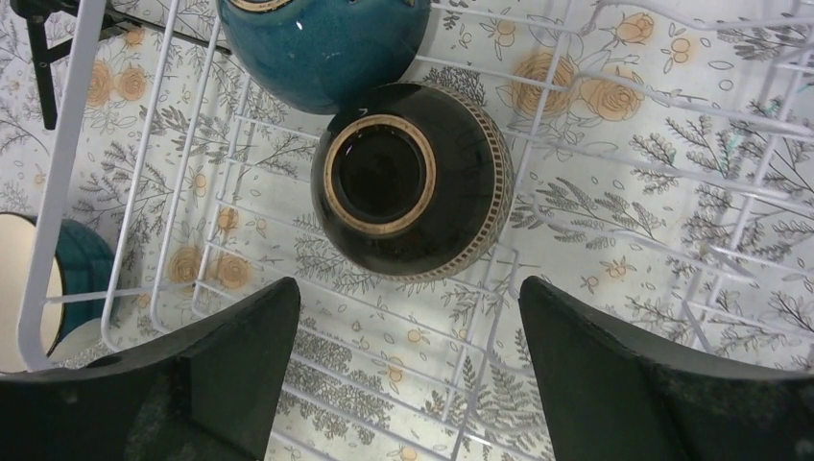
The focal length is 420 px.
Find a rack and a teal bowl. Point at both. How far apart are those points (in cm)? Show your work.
Rack: at (725, 263), depth ≈ 22.5 cm
Teal bowl: at (321, 50), depth ≈ 20.3 cm
Offset across the image ≈ 24.1 cm
Depth offset = 22.5 - 20.3 = 2.2 cm
Straight-line distance = √(offset across the image² + depth offset²) = √(24.1² + 2.2²) = 24.2 cm
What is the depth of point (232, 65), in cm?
30.8
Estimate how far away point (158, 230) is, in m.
0.330
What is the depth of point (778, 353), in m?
0.219
